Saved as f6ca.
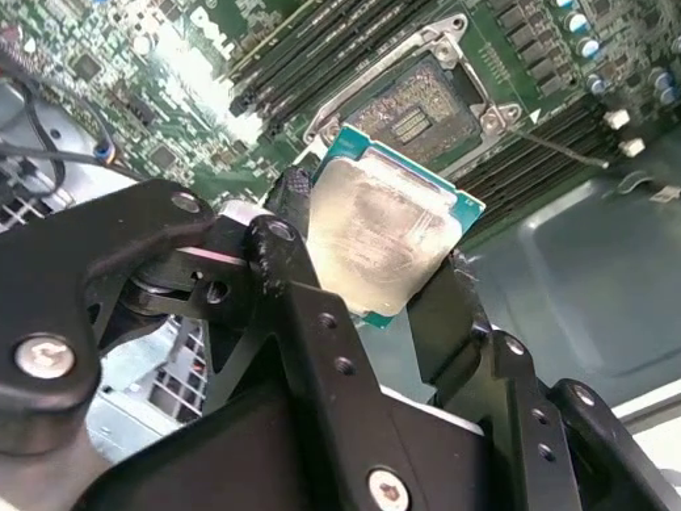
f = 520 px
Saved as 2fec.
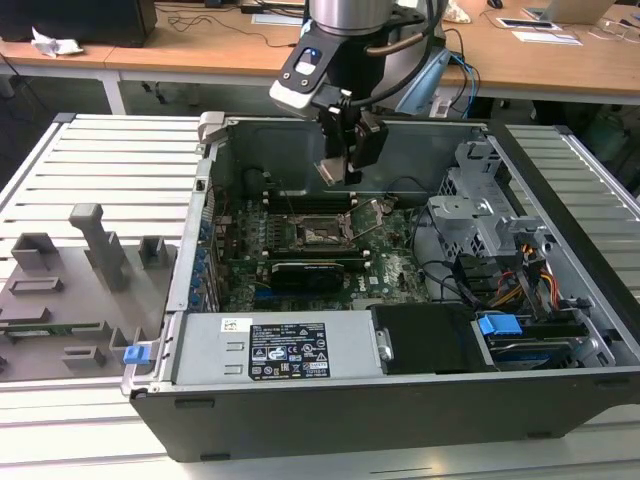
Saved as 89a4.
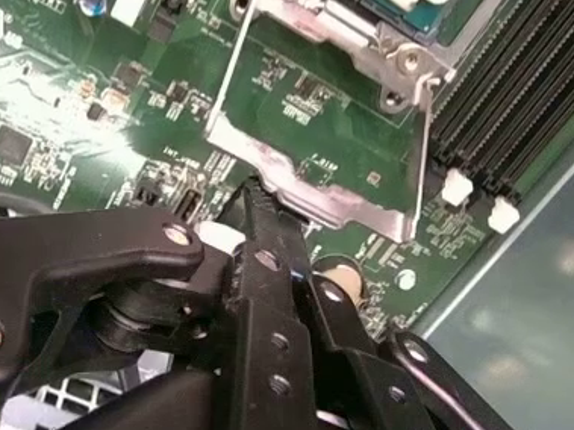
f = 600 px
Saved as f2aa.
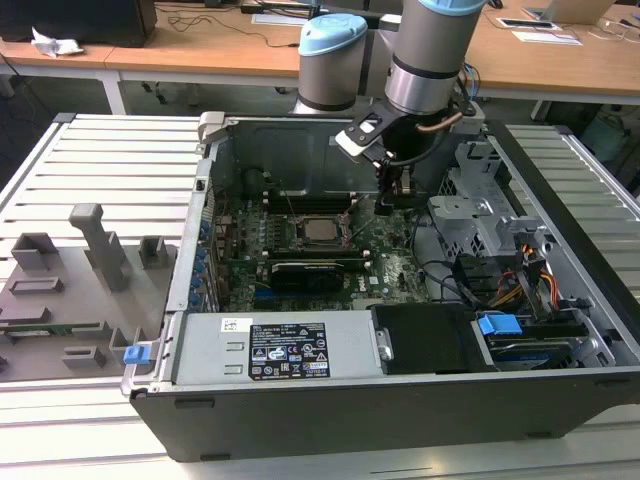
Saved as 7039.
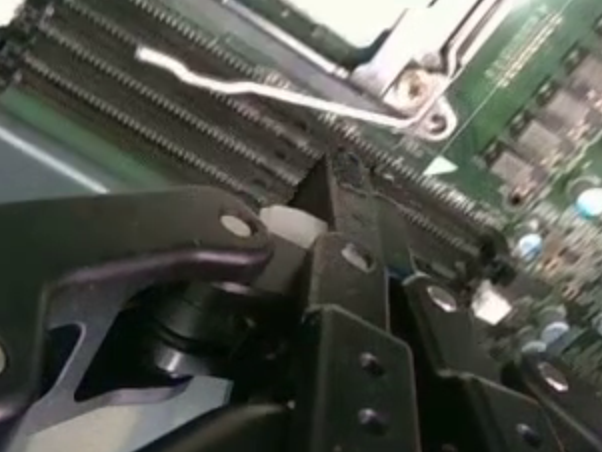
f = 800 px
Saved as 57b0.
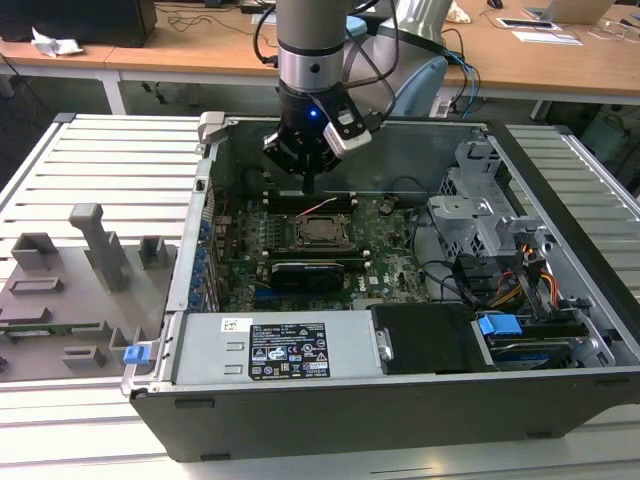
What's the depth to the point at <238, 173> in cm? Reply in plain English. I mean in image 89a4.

The point at <238, 173> is at a depth of 20.4 cm.

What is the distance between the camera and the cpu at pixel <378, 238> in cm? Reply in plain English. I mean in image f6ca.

From the lens, the cpu at pixel <378, 238> is about 14.4 cm away.

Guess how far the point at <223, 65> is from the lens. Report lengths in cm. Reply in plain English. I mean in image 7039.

From where the picture was taken, the point at <223, 65> is about 20.2 cm away.

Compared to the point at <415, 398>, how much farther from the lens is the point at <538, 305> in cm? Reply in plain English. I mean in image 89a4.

Measured from the camera, the point at <538, 305> sits behind the point at <415, 398> by 11.0 cm.

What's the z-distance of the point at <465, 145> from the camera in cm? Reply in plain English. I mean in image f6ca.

From where the picture was taken, the point at <465, 145> is about 29.0 cm away.

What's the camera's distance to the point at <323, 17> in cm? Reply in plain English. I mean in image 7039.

From the lens, the point at <323, 17> is about 18.7 cm away.

